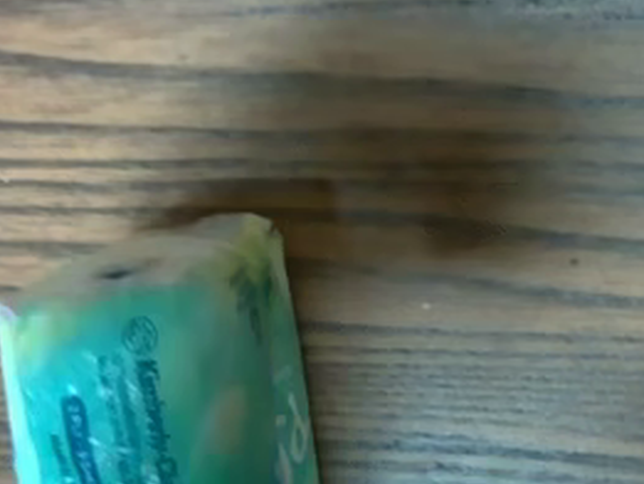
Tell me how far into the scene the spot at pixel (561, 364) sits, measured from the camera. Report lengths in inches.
About 5.3 in.
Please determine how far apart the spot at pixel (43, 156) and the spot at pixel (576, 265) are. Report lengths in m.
About 0.093 m.
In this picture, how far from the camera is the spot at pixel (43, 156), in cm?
About 14.3 cm.
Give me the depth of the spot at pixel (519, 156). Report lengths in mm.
About 128 mm.
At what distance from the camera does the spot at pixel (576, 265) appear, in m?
About 0.130 m.
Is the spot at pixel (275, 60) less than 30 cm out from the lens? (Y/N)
Y.
